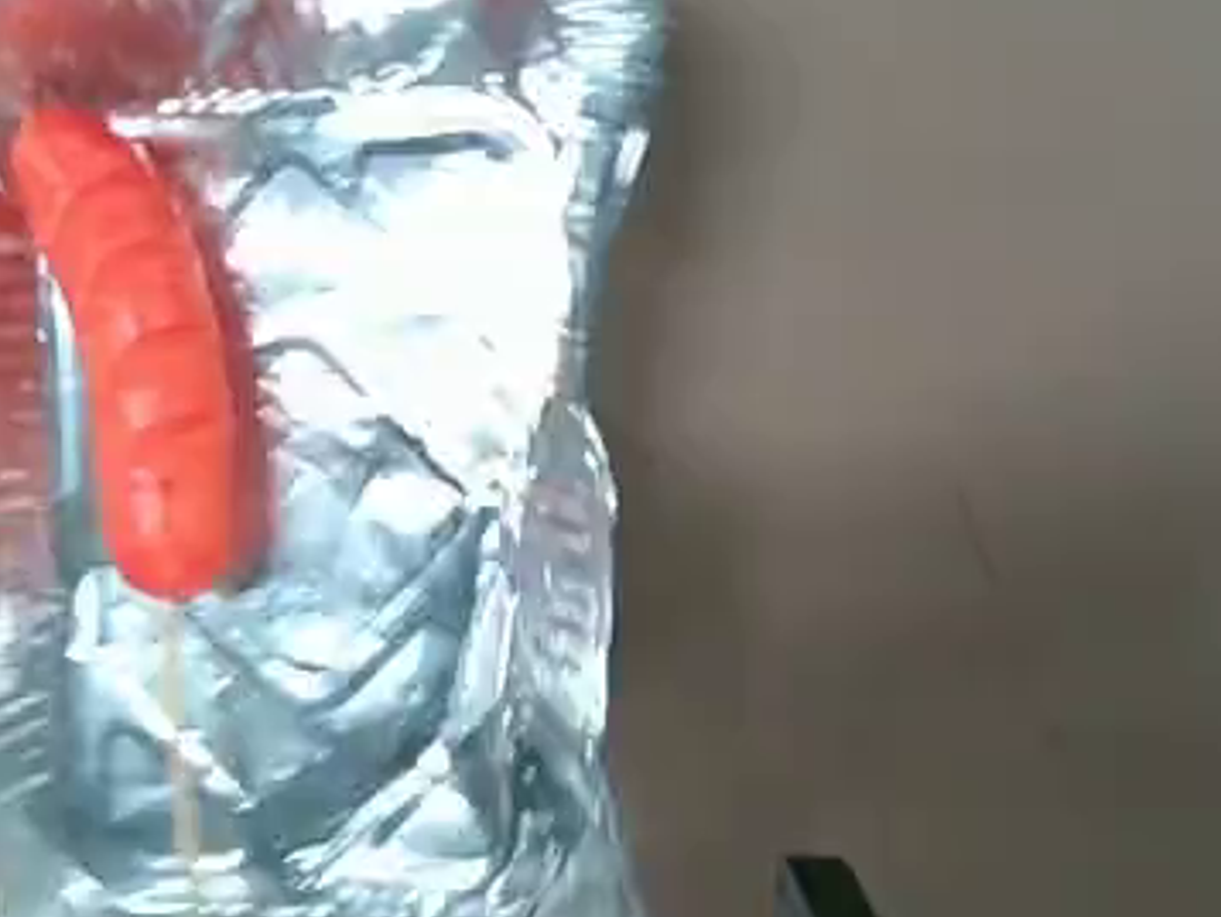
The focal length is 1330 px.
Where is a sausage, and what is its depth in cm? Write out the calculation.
Location: (155, 360)
Edge pixels: (92, 115), (212, 586)
Size in pixels = sqrt((212 - 92)**2 + (586 - 115)**2) = 486 px
True size ~ 9.7 cm
Distance = focal length * true size / size in pixels = 1330 * 9.7 / 486 = 26.5 cm
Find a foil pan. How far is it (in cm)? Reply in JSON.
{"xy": [395, 627], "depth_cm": 26.6}
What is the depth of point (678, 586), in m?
0.278
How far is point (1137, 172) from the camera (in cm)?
26.5
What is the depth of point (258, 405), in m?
0.269
